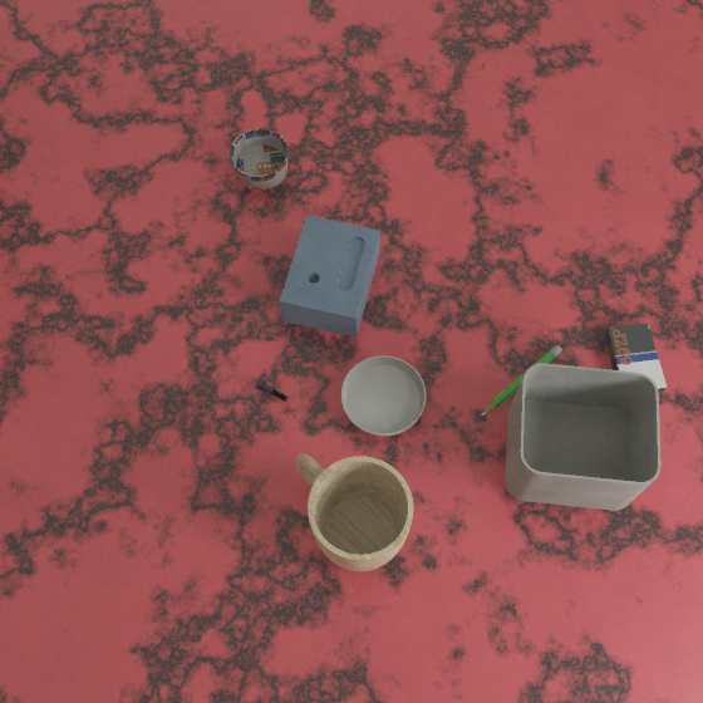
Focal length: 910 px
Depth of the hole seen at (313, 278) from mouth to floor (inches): 0.3
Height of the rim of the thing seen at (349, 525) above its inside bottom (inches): 3.4
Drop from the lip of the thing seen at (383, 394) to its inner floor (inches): 0.5
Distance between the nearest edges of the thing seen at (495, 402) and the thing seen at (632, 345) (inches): 1.8
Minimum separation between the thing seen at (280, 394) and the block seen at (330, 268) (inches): 2.6
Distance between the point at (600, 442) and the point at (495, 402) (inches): 4.1
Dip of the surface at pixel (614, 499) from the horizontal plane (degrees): 90
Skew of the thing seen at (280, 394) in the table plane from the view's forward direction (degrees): 58
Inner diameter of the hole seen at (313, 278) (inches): 0.4
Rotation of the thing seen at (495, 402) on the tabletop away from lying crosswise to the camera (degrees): 41
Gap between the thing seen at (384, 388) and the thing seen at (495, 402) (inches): 2.1
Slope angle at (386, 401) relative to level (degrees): 0
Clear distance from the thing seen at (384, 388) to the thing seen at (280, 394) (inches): 2.0
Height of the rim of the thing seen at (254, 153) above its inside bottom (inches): 0.9
